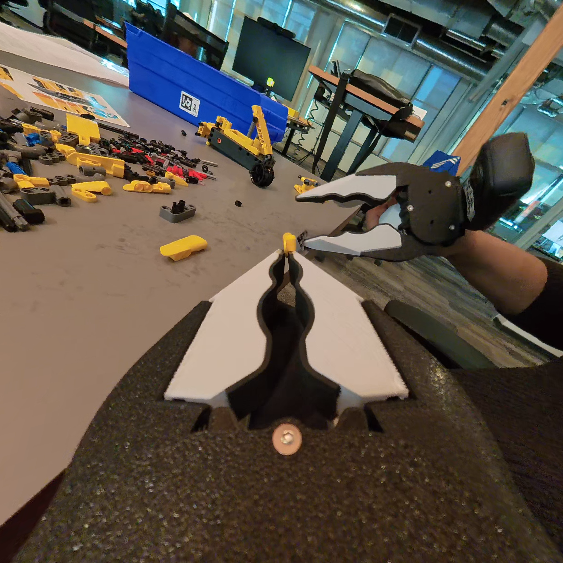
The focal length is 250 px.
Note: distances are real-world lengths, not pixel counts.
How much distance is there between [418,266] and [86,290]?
3.438 meters

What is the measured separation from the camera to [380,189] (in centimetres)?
25.4

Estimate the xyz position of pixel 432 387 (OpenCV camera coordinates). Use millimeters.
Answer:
(40, 28, 66)

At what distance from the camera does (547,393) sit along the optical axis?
0.583 ft

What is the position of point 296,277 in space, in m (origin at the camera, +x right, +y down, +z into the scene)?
(0.007, -0.002, 0.119)

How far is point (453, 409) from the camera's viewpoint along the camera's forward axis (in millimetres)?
61

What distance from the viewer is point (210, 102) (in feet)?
1.578

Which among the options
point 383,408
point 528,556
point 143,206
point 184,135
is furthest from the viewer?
point 184,135

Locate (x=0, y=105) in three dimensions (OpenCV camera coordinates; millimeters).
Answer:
(-233, -147, 216)

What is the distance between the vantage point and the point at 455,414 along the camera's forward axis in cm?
5.9

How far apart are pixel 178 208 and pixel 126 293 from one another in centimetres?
9.3

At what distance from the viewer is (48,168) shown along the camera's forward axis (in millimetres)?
195

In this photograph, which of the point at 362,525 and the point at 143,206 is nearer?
the point at 362,525

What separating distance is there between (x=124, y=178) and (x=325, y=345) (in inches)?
9.58

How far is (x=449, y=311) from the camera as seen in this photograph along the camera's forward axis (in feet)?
7.616

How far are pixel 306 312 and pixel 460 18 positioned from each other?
18.920 feet

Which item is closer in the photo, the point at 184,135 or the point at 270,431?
the point at 270,431

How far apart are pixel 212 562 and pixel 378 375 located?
50 millimetres

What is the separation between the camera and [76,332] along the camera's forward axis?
111 mm

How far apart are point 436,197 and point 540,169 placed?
6.555m

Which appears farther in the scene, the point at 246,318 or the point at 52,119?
the point at 52,119

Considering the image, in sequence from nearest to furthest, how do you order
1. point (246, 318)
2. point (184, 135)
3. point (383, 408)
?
point (383, 408) < point (246, 318) < point (184, 135)

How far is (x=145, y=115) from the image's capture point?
42.2 centimetres
